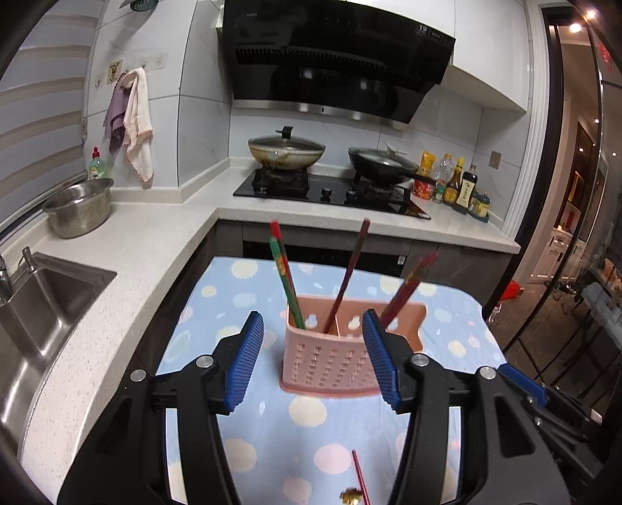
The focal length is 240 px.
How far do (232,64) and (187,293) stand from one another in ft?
3.17

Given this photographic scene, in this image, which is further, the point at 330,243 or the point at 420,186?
the point at 420,186

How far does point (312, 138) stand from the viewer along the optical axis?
44.73 inches

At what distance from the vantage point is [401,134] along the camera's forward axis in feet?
3.70

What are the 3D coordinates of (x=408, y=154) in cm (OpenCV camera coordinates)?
(54.3, -54.5, 118.4)

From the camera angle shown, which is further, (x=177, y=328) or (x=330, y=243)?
(x=330, y=243)

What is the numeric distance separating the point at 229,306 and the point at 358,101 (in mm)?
1041

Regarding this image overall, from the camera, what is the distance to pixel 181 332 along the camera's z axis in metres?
0.36

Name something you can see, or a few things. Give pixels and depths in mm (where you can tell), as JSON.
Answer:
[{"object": "pink perforated plastic utensil holder", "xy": [331, 357], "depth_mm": 259}, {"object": "single red chopstick", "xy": [360, 478]}, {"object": "blue dotted tablecloth", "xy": [217, 310], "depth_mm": 416}, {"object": "small gold-tipped utensil", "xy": [352, 495]}]

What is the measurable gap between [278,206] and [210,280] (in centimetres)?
36.0

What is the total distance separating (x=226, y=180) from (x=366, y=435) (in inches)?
39.53

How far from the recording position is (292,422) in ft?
0.86

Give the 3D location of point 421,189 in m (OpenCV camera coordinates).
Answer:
(0.568, -0.325, 1.116)

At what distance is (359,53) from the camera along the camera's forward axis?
655 mm

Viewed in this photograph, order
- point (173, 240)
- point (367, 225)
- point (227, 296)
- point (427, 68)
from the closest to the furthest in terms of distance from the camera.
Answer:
1. point (367, 225)
2. point (227, 296)
3. point (173, 240)
4. point (427, 68)

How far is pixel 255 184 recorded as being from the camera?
88.8 centimetres

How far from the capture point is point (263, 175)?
91.9cm

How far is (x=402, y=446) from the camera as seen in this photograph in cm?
23.4
